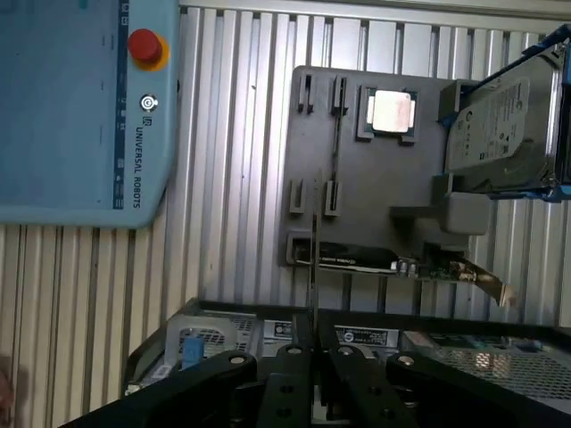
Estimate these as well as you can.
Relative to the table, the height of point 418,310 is 0.0 cm.
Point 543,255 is 0.0 cm above the table.
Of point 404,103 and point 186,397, point 404,103 is lower.
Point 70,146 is 3.5 cm above the table.
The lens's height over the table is 38.7 cm.
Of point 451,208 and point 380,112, point 451,208 is higher.
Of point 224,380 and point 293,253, point 293,253 is lower.
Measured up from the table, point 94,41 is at 3.8 cm.
